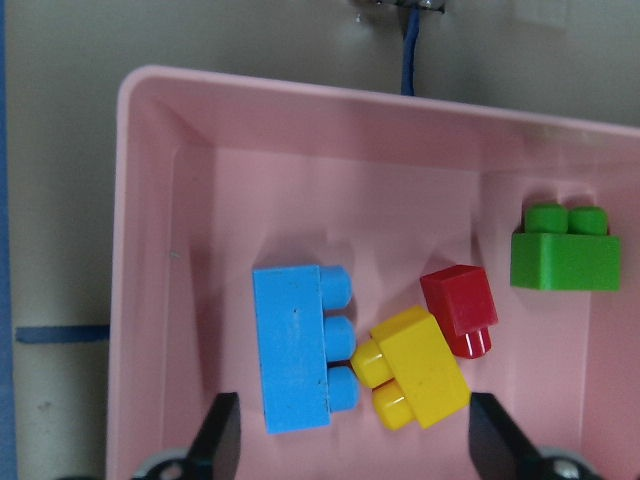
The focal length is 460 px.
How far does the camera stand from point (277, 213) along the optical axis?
0.312 m

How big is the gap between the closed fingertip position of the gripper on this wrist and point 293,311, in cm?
12.6

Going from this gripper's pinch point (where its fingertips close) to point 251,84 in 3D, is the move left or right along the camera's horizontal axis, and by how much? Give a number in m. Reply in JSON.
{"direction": "left", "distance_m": 0.042}

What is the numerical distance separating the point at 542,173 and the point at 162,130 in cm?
26.0

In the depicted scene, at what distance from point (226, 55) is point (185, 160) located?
0.076m

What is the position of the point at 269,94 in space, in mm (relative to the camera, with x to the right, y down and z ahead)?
(-23, -63, 199)

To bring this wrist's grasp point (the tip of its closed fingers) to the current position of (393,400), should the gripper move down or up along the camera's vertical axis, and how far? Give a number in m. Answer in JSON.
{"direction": "down", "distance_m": 0.047}

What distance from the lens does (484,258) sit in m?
0.345

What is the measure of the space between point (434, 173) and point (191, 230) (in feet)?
0.571

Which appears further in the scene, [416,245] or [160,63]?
[416,245]

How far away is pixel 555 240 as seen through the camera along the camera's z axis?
0.317 m

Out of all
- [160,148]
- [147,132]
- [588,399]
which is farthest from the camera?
[588,399]

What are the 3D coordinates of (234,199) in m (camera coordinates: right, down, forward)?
(-0.058, -0.028, 0.305)

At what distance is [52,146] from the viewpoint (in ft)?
0.937

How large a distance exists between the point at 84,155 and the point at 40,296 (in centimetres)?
9.1

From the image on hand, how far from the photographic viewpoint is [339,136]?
262 mm

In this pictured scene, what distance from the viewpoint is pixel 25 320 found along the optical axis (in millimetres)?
283

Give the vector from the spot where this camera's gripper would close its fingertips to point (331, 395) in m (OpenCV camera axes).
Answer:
(-0.007, 0.038, 0.128)

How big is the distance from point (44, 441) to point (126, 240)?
181 mm

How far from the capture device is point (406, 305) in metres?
0.333

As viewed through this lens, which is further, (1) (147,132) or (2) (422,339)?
(2) (422,339)

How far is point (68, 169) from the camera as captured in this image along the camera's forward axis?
0.288m

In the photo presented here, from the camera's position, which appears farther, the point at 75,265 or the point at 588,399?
the point at 588,399

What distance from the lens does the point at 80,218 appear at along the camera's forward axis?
0.289 metres

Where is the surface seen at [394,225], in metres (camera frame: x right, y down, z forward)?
(0.051, -0.012, 0.330)

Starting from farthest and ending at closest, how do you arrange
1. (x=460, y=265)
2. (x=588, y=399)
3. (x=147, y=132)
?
(x=588, y=399)
(x=460, y=265)
(x=147, y=132)

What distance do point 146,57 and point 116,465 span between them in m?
0.237
